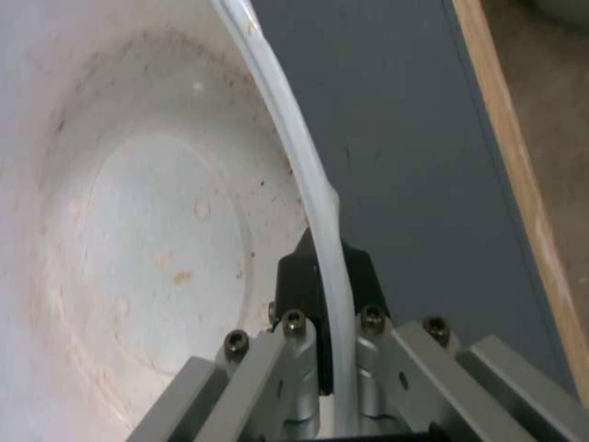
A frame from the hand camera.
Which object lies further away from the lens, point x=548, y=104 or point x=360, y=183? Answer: point x=548, y=104
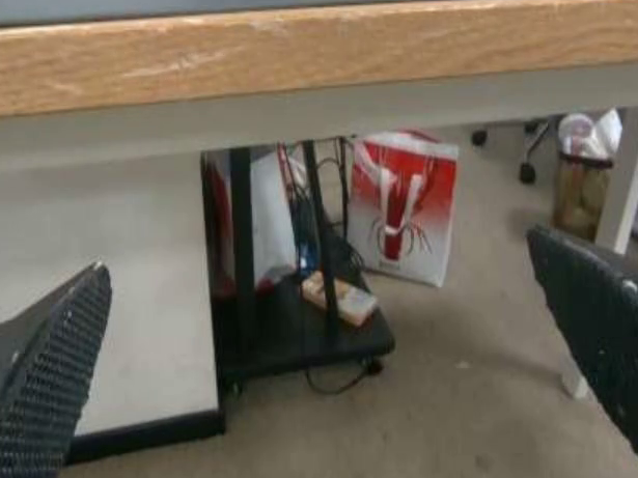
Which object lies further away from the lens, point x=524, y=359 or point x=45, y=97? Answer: point x=524, y=359
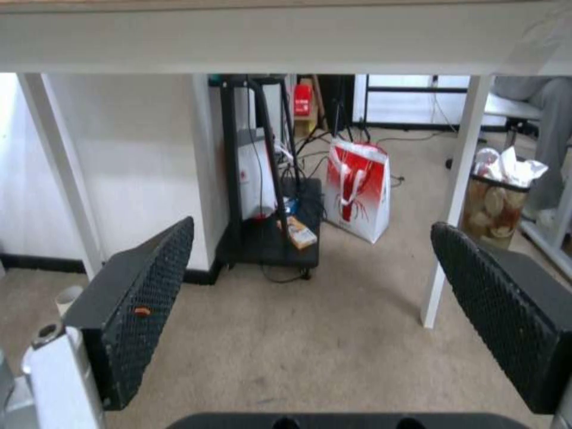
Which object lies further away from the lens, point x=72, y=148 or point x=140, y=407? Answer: point x=72, y=148
